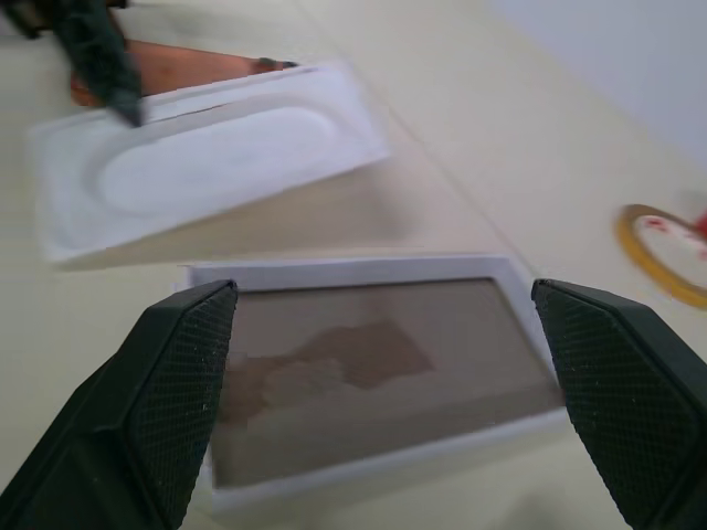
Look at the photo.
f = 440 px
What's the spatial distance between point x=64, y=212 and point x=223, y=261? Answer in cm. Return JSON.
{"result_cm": 8.1}
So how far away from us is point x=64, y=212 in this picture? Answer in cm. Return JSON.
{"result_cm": 21.2}
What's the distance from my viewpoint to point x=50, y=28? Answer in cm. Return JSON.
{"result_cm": 22.1}
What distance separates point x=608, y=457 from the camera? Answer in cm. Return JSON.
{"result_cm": 7.3}
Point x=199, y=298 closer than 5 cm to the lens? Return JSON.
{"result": false}
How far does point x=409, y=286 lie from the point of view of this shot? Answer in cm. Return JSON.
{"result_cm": 24.4}
